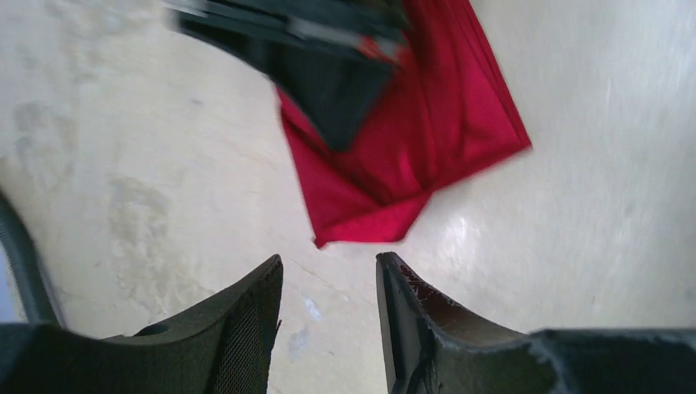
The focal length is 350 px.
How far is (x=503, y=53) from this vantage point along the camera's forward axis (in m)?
0.202

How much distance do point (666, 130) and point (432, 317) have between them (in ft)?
0.612

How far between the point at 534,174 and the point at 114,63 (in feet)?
1.155

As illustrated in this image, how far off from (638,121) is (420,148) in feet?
0.381

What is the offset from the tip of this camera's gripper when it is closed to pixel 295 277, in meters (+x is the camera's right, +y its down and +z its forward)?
(-0.040, 0.039, 0.142)

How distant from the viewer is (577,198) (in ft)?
0.671

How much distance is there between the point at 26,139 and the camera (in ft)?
1.248

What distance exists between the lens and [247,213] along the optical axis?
0.294 meters

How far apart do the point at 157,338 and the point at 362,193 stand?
7.01 inches

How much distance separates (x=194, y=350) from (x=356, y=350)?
0.243 metres

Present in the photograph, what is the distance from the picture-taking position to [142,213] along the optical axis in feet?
1.114

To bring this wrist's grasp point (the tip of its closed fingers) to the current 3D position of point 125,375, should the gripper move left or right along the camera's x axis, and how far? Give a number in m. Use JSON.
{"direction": "left", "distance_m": 0.024}

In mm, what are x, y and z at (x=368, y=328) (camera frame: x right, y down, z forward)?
(12, 100, 276)

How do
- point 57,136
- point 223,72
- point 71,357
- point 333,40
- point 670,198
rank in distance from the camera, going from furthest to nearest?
point 57,136 → point 223,72 → point 670,198 → point 333,40 → point 71,357

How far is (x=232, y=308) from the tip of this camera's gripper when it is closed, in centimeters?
6.3

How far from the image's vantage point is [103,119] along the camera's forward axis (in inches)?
13.01

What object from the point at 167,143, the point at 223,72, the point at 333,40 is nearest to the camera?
the point at 333,40

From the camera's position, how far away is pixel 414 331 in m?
0.086

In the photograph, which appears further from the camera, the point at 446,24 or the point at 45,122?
the point at 45,122

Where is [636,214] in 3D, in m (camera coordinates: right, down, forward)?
(0.159, 0.008, 0.196)

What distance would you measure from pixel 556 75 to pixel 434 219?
0.362 ft

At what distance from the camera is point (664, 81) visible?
0.179m

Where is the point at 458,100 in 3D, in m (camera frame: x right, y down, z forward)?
(0.063, -0.060, 0.211)

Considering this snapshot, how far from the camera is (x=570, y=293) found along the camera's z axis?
0.217 m

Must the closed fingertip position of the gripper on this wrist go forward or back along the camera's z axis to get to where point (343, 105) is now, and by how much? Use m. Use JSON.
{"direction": "forward", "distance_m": 0.051}

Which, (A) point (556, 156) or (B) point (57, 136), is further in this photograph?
(B) point (57, 136)
